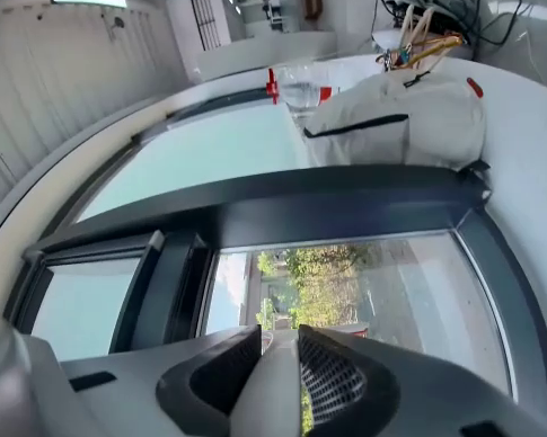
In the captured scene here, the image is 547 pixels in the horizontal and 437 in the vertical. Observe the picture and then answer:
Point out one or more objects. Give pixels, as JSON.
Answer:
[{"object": "slim pale grey squeegee", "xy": [264, 402]}]

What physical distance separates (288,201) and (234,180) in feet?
0.361

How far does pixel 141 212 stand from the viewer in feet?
0.964

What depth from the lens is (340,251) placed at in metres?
0.343

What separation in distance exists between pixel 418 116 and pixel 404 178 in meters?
0.134

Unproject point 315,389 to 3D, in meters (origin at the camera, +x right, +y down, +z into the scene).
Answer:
(0.024, 0.099, 0.069)

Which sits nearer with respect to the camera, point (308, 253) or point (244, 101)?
point (308, 253)

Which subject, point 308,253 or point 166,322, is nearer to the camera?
point 166,322

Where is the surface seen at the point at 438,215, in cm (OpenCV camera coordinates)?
(33.3, -1.7, 26.5)

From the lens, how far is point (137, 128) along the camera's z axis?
5.819ft

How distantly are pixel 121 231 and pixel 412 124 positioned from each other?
620 mm

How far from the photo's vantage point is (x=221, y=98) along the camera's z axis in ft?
7.359

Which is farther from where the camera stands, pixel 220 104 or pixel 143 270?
pixel 220 104

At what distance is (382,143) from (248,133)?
77.7 cm

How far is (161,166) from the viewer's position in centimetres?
81.4

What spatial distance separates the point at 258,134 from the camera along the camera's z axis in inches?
33.98

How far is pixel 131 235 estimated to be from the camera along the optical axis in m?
0.303

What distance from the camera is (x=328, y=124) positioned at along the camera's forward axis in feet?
1.037
